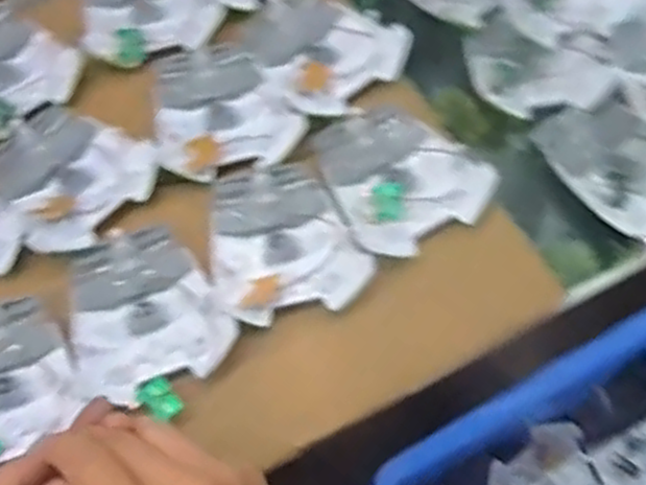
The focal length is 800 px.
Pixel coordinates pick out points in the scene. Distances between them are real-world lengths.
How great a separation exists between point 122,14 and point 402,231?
0.913 ft

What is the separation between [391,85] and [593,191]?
16.0 cm

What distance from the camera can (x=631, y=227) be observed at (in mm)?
552

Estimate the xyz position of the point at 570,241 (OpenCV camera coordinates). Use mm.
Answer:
(175, 0, 575)

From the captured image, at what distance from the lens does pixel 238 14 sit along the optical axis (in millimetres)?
598

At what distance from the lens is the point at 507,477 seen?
0.68 meters

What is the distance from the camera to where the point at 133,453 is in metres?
0.36

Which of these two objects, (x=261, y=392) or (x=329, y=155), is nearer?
(x=261, y=392)

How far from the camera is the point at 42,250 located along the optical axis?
511 millimetres

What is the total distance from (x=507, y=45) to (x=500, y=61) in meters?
0.02

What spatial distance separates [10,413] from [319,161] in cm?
26.0

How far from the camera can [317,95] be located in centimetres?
57.6

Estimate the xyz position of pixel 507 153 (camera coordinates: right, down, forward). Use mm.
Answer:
(134, -65, 588)

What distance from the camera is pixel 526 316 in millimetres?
518

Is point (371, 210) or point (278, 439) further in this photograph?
point (371, 210)

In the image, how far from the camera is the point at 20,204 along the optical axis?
0.53 metres

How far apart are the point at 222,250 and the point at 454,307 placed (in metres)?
0.15

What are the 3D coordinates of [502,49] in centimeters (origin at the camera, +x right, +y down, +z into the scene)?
(13.5, -14.5, 60.7)

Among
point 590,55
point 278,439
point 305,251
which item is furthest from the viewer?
point 590,55

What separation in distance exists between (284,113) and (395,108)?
8.2 centimetres

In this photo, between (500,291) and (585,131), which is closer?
(500,291)

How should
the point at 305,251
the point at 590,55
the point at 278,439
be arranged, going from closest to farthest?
the point at 278,439
the point at 305,251
the point at 590,55

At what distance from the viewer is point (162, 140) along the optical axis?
54.1cm
